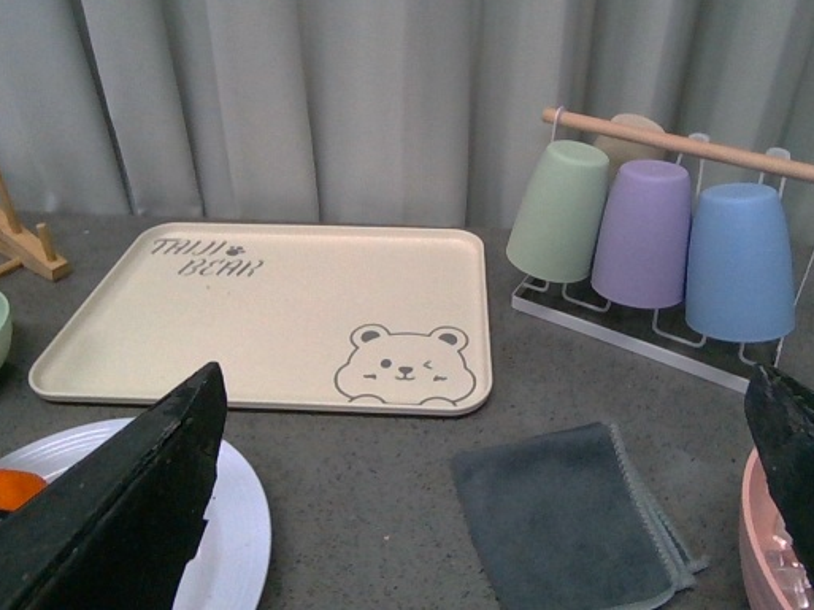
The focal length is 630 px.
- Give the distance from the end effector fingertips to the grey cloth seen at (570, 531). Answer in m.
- approx 0.34 m
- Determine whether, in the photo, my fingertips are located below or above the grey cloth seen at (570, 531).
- above
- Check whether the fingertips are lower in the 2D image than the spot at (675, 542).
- no
